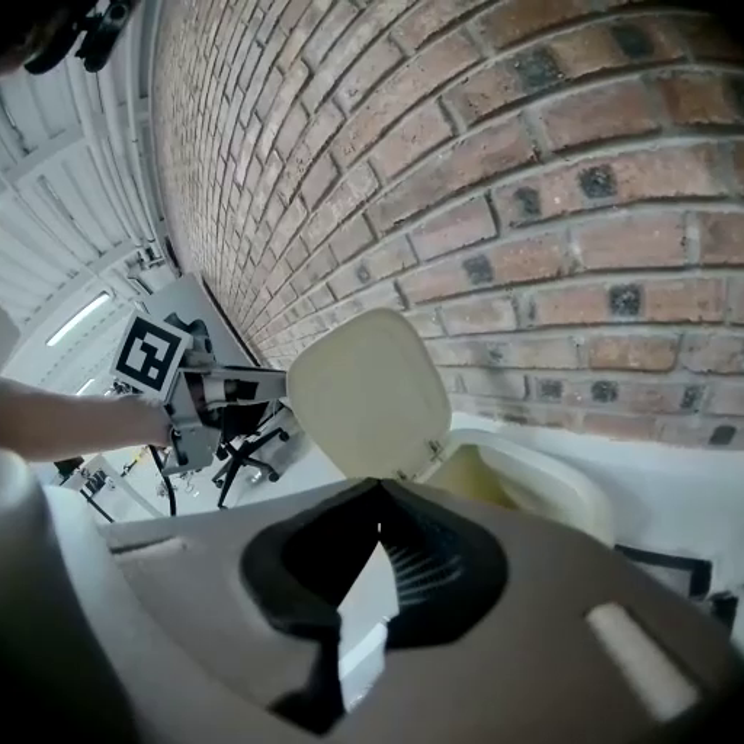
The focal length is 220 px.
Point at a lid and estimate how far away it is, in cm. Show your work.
Pixel: (368, 394)
Endpoints: (315, 442), (431, 364)
Span in the image = sqrt((431 - 315)^2 + (442 - 364)^2) = 140 px
True span: about 18.3 cm
Depth = focal length * true span / span in the image = 220 * 18.3 / 140 = 28.8 cm
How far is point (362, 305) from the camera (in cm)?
43.6
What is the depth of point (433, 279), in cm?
29.7
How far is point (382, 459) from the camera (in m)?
0.288
